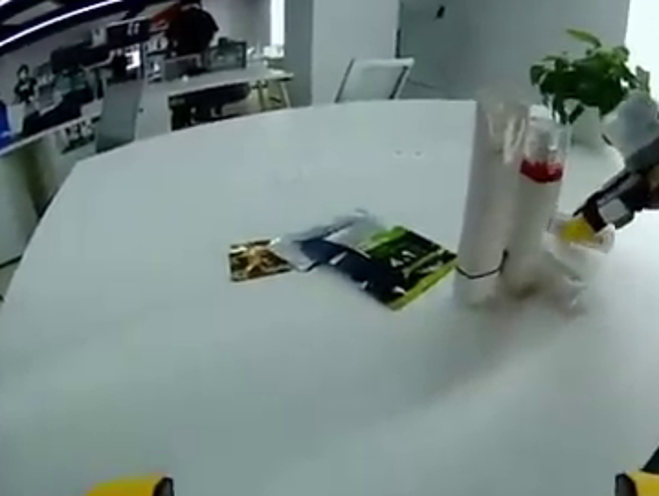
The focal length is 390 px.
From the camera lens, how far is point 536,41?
2.27 m

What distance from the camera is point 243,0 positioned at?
17.969 ft

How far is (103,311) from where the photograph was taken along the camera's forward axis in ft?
1.16

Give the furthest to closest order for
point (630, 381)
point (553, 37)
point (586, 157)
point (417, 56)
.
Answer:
point (417, 56)
point (553, 37)
point (586, 157)
point (630, 381)

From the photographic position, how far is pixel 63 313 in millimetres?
356

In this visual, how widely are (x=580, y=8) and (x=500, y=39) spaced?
2.499ft

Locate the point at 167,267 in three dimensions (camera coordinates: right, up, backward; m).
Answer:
(-0.184, -0.017, -0.413)

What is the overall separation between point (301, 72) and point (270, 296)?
2.88 m

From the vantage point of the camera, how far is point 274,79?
2429 mm

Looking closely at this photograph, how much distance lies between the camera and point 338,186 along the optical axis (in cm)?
57.5

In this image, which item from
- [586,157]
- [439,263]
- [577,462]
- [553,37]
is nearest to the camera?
[577,462]

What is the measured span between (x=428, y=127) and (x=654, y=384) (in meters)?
0.79

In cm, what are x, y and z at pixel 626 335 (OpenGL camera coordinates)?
(28.0, -7.4, -28.0)

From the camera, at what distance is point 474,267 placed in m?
0.31

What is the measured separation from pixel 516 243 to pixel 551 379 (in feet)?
0.41

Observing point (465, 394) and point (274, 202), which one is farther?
point (274, 202)

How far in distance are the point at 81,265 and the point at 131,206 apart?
0.538ft

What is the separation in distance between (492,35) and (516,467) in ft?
10.65

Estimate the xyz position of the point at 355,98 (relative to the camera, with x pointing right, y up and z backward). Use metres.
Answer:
(0.079, 0.555, -1.358)

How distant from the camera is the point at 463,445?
8.41 inches

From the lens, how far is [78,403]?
254mm

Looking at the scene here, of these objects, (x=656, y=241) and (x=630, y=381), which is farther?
(x=656, y=241)

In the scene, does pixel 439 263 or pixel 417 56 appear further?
pixel 417 56
